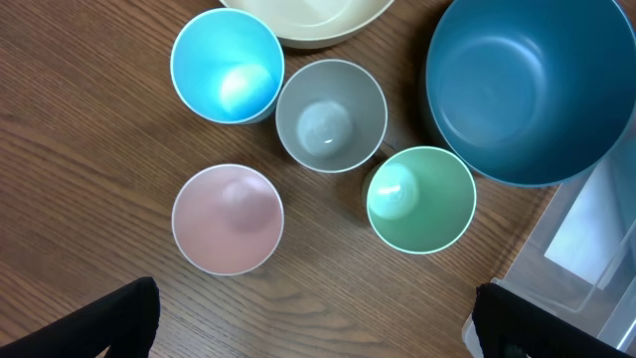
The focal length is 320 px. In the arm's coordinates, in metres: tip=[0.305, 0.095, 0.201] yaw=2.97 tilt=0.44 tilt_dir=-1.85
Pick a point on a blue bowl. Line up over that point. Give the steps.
Blue bowl: pixel (531, 63)
Going straight down, the gripper lands at: (307, 210)
Error right in the picture ≈ 0.212 m
Error up in the picture ≈ 0.144 m
Picture right, in the arm's axes = (cos(yaw), sin(yaw)) = (cos(2.97), sin(2.97)) = (-0.985, 0.171)
Picture up, in the arm's axes = (-sin(yaw), cos(yaw)) = (-0.171, -0.985)
Move = error right × picture right + error up × picture up = 0.212 × (-0.985, 0.171) + 0.144 × (-0.171, -0.985) = (-0.233, -0.106) m
Target = tip + move = (0.305, 0.095) + (-0.233, -0.106) = (0.072, -0.011) m
Distance to move = √((-0.233)² + (-0.106)²) = 0.256 m
Already lined up (within 0.02 m)? 0.256 ≥ 0.02, so no
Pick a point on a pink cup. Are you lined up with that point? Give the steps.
Pink cup: pixel (229, 217)
Going straight down, the gripper lands at: (307, 210)
Error right in the picture ≈ -0.071 m
Error up in the picture ≈ -0.005 m
Picture right, in the arm's axes = (cos(yaw), sin(yaw)) = (cos(2.97), sin(2.97)) = (-0.985, 0.171)
Picture up, in the arm's axes = (-sin(yaw), cos(yaw)) = (-0.171, -0.985)
Move = error right × picture right + error up × picture up = -0.071 × (-0.985, 0.171) + (-0.005) × (-0.171, -0.985) = (0.071, -0.007) m
Target = tip + move = (0.305, 0.095) + (0.071, -0.007) = (0.376, 0.088) m
Distance to move = √(0.071² + (-0.007)²) = 0.071 m
Lined up (within 0.02 m)? 0.071 ≥ 0.02, so no
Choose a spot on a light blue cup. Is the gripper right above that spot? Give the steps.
Light blue cup: pixel (226, 60)
Going straight down, the gripper lands at: (307, 210)
Error right in the picture ≈ -0.072 m
Error up in the picture ≈ 0.133 m
Picture right, in the arm's axes = (cos(yaw), sin(yaw)) = (cos(2.97), sin(2.97)) = (-0.985, 0.171)
Picture up, in the arm's axes = (-sin(yaw), cos(yaw)) = (-0.171, -0.985)
Move = error right × picture right + error up × picture up = -0.072 × (-0.985, 0.171) + 0.133 × (-0.171, -0.985) = (0.048, -0.143) m
Target = tip + move = (0.305, 0.095) + (0.048, -0.143) = (0.353, -0.048) m
Distance to move = √(0.048² + (-0.143)²) = 0.151 m
Lined up (within 0.02 m)? 0.151 ≥ 0.02, so no
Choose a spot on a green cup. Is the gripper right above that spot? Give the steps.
Green cup: pixel (420, 190)
Going straight down, the gripper lands at: (307, 210)
Error right in the picture ≈ 0.107 m
Error up in the picture ≈ 0.022 m
Picture right, in the arm's axes = (cos(yaw), sin(yaw)) = (cos(2.97), sin(2.97)) = (-0.985, 0.171)
Picture up, in the arm's axes = (-sin(yaw), cos(yaw)) = (-0.171, -0.985)
Move = error right × picture right + error up × picture up = 0.107 × (-0.985, 0.171) + 0.022 × (-0.171, -0.985) = (-0.109, -0.003) m
Target = tip + move = (0.305, 0.095) + (-0.109, -0.003) = (0.196, 0.092) m
Distance to move = √((-0.109)² + (-0.003)²) = 0.109 m
Lined up (within 0.02 m)? 0.109 ≥ 0.02, so no
